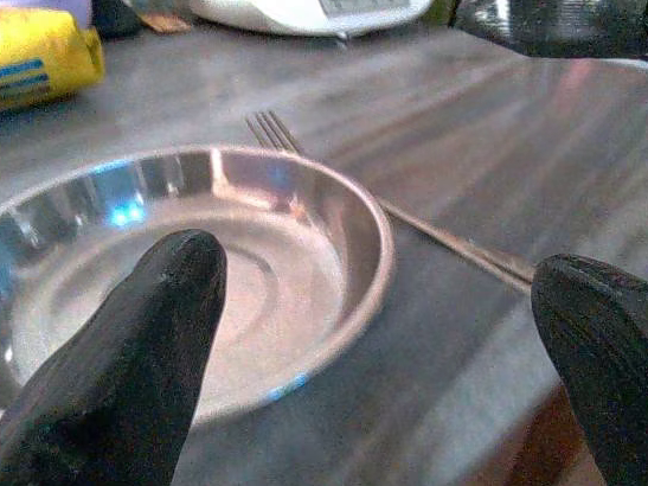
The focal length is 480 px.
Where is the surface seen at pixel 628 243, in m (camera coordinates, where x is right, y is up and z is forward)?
(0.153, 0.000, 0.232)

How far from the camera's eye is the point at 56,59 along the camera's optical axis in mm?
337

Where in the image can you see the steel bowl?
(281,294)

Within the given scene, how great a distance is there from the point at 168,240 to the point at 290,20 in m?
0.453

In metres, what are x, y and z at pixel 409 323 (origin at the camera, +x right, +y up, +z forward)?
(0.034, -0.032, 0.189)

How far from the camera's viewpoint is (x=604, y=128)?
356 mm

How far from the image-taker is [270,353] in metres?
0.175

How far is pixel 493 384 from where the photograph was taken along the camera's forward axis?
165 mm

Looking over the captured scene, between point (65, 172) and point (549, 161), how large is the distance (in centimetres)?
30.1

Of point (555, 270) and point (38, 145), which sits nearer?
point (555, 270)

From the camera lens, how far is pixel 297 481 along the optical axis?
0.140 m

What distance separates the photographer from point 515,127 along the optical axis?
352 mm

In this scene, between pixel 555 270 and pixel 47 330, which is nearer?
pixel 555 270

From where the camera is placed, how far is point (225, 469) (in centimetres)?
14.3

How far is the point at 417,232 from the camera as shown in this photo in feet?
0.779

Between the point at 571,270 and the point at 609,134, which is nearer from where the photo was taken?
the point at 571,270

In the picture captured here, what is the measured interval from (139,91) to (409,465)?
37.1 centimetres

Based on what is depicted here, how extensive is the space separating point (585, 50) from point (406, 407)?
0.436ft
